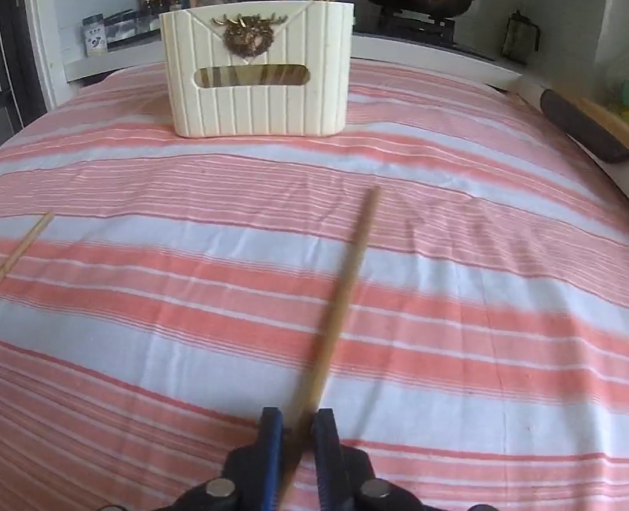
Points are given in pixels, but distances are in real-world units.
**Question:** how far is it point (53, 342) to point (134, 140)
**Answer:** Just about 240 millimetres.

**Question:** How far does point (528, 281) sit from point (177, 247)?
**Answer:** It's about 204 millimetres.

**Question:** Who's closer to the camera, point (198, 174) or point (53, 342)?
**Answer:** Pretty sure it's point (53, 342).

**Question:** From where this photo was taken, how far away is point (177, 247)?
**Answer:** Point (177, 247) sits about 190 millimetres away.

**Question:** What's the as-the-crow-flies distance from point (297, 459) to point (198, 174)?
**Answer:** About 208 millimetres, straight-line.

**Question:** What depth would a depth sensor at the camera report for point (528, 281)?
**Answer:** Depth: 185 millimetres.

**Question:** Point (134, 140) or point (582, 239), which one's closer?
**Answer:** It looks like point (582, 239) is nearer.

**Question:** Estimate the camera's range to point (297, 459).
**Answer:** The camera is 109 millimetres from point (297, 459).

